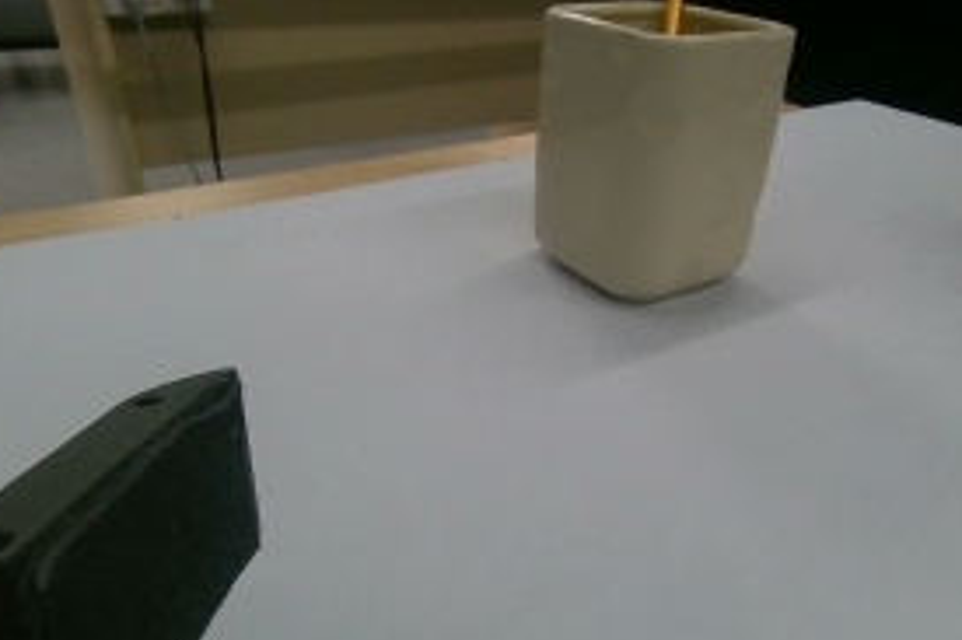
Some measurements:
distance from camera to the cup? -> The cup lies at roughly 283mm from the camera.
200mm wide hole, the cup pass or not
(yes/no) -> Yes
